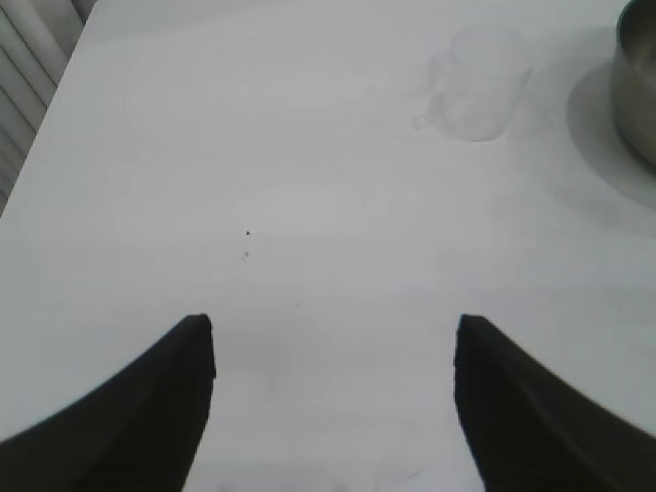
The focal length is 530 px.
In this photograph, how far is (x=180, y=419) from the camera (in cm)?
10.1

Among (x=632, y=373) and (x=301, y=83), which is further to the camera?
(x=301, y=83)

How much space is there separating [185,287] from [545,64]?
393 mm

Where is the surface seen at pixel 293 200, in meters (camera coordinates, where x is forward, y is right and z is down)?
(0.427, -0.033, -0.026)

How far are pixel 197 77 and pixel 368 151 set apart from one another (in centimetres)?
18.9

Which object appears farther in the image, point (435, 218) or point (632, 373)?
point (435, 218)

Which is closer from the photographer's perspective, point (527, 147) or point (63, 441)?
point (63, 441)

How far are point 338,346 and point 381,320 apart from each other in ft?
0.117

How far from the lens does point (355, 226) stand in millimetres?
413

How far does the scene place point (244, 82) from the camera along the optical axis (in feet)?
1.662

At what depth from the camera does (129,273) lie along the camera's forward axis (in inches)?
15.48

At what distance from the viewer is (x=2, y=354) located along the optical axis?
0.361 m

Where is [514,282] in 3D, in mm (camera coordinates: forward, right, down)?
(383, 129, 36)

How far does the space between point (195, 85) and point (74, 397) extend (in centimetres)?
29.7

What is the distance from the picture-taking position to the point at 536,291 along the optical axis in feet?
1.241

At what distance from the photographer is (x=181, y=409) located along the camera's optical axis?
0.333 feet

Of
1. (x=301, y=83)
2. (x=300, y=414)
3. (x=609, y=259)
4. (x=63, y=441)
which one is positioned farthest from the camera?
(x=301, y=83)

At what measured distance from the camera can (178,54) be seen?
1.745ft

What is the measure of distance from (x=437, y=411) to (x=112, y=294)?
0.787 ft

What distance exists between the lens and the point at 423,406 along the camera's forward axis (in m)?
0.335

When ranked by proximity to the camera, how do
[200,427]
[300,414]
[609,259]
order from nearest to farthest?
[200,427] < [300,414] < [609,259]

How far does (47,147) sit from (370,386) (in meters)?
0.349

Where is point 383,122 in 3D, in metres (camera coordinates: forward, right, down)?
(0.473, 0.044, -0.098)
